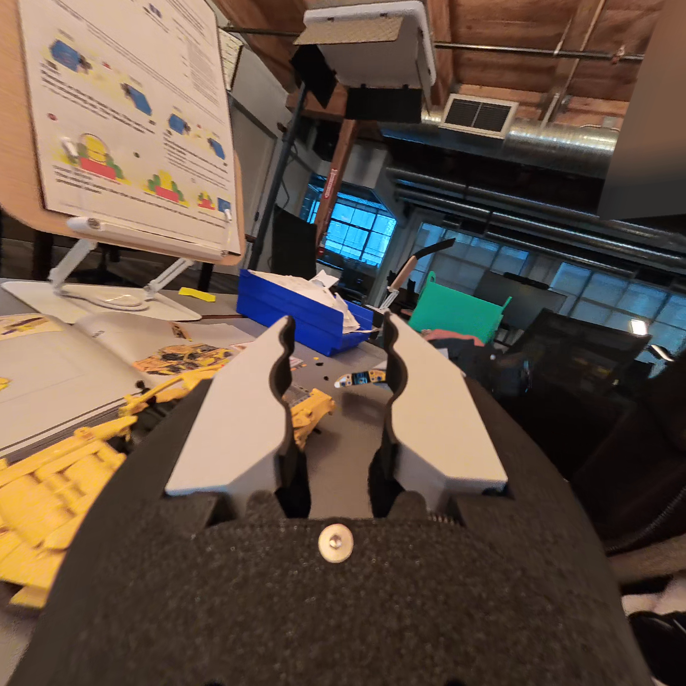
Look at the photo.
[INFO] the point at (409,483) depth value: 7 centimetres
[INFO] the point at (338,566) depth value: 5 centimetres
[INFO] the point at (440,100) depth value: 344 centimetres
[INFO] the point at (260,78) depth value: 412 centimetres
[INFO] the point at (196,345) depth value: 43 centimetres
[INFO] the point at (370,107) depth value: 80 centimetres
